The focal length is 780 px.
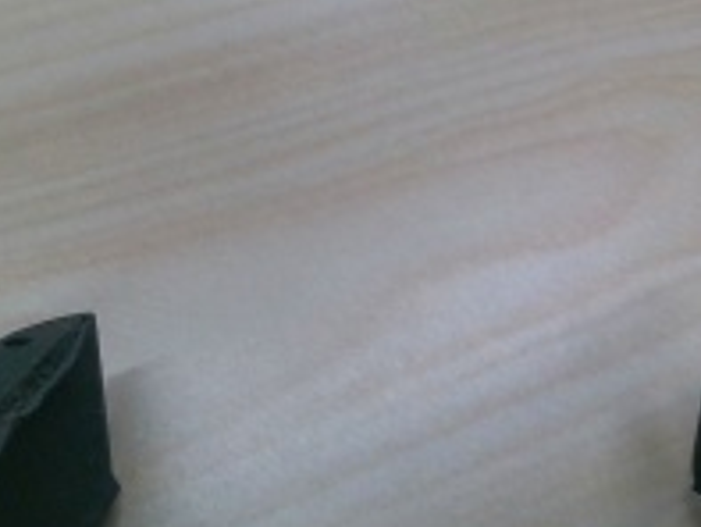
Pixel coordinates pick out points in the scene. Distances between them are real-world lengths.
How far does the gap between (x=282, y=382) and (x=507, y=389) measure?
0.105ft

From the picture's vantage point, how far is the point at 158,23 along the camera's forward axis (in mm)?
134

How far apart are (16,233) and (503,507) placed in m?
0.081

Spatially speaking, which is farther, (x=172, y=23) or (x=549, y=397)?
(x=172, y=23)

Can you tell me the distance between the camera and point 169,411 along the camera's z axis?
105mm

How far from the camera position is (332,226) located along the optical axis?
0.119 metres

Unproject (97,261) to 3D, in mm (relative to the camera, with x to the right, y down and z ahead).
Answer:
(-37, 0, 113)

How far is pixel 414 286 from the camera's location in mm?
116

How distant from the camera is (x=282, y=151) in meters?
0.124

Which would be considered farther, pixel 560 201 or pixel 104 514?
pixel 560 201

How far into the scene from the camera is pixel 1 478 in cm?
6.4

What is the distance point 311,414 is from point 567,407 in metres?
0.036

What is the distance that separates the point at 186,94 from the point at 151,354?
4.5 cm

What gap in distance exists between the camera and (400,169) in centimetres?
12.5

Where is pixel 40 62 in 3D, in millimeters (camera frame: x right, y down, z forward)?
(-51, -33, 129)

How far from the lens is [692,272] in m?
0.121

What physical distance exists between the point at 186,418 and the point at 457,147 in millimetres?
61

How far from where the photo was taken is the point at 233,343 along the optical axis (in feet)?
0.359

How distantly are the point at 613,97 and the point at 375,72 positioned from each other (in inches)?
1.60

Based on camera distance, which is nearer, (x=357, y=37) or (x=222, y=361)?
(x=222, y=361)

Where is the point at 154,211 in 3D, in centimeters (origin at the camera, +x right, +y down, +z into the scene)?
(-3.0, -0.8, 11.8)
